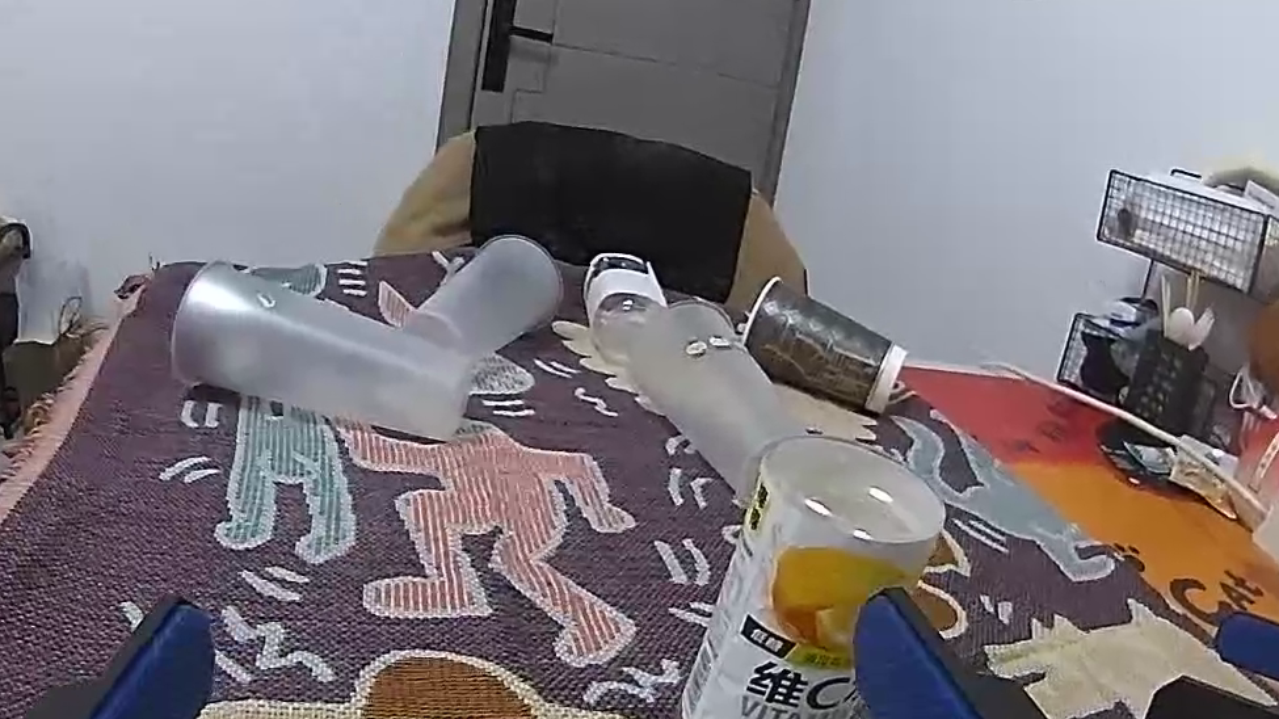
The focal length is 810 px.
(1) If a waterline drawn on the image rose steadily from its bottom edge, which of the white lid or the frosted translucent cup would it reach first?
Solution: the white lid
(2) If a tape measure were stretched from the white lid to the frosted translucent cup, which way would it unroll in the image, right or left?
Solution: left
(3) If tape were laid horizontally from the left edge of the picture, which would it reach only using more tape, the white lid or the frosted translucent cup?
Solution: the white lid
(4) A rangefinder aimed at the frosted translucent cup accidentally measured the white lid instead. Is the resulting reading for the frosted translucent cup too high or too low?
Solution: too low
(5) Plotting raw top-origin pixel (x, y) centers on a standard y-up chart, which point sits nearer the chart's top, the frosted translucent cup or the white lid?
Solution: the white lid
